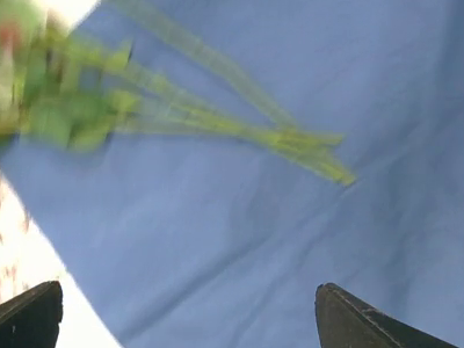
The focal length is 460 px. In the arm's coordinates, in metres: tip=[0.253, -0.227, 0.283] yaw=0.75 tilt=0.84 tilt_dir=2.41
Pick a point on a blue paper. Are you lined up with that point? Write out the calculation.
Blue paper: at (198, 244)
Spot straight below the gripper: (230, 243)
Offset right in the picture ~ -0.029 m
Offset up in the picture ~ 0.000 m
Picture right, in the arm's axes = (cos(yaw), sin(yaw)) = (cos(0.75), sin(0.75)) = (0.732, 0.682)
Picture up, in the arm's axes = (-sin(yaw), cos(yaw)) = (-0.682, 0.732)
Move = offset right * picture right + offset up * picture up = -0.029 * (0.732, 0.682) + 0.000 * (-0.682, 0.732) = (-0.021, -0.020) m
New position = tip + move = (0.253, -0.227) + (-0.021, -0.020) = (0.232, -0.247) m
Length of the move = sqrt((-0.021)**2 + (-0.020)**2) = 0.029 m
Lined up (within 0.02 m)? 0.029 >= 0.02, so no
